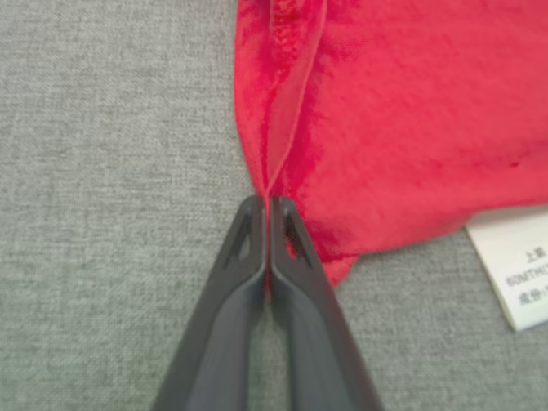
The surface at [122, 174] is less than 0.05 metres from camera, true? no
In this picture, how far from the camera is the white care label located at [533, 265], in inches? 4.2 inches
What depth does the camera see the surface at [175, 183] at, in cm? 10.5 centimetres
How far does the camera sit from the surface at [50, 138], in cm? 10.6 centimetres
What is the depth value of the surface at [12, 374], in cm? 8.7 centimetres
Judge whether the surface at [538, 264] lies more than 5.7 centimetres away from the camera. yes
